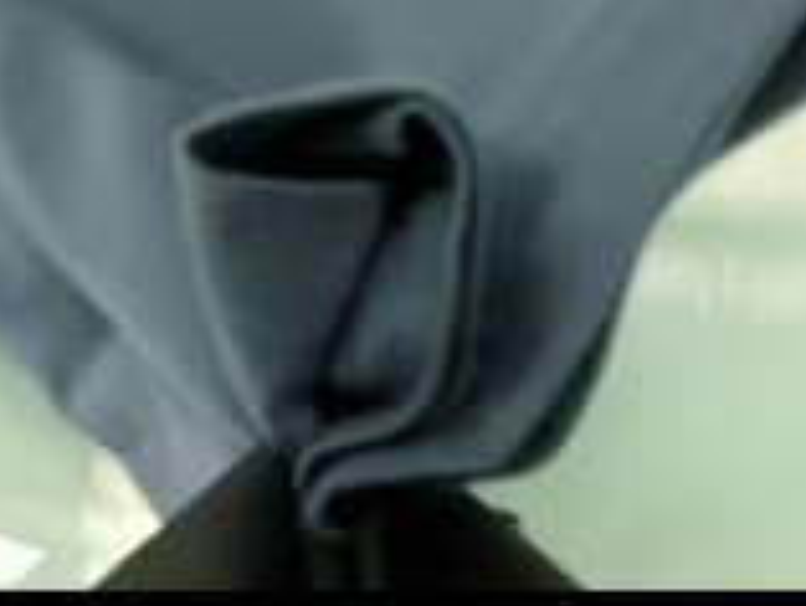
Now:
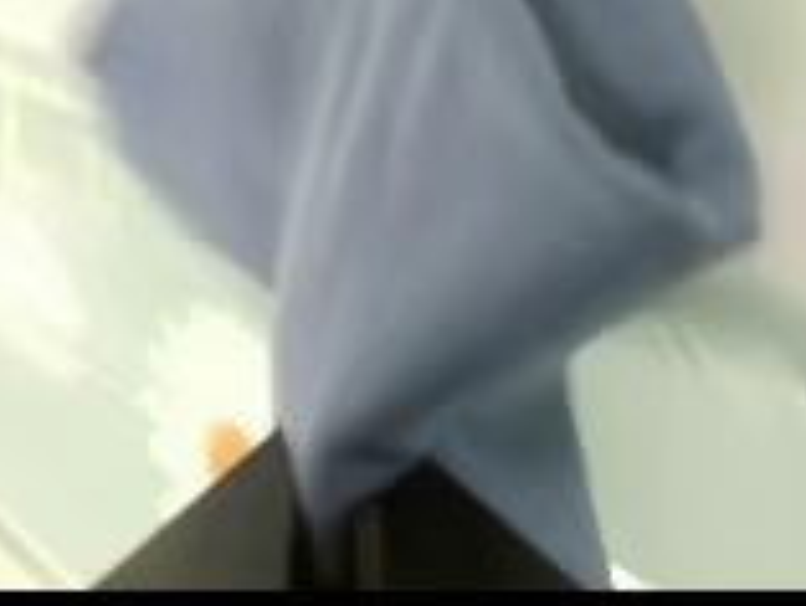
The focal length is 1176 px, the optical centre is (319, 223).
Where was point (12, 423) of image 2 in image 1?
out of view
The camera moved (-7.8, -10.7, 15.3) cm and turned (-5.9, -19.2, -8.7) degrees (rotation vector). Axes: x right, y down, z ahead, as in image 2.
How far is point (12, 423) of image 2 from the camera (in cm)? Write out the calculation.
In image 1: out of view, so can't triangulate
Estimated depth ≈ 65.9 cm
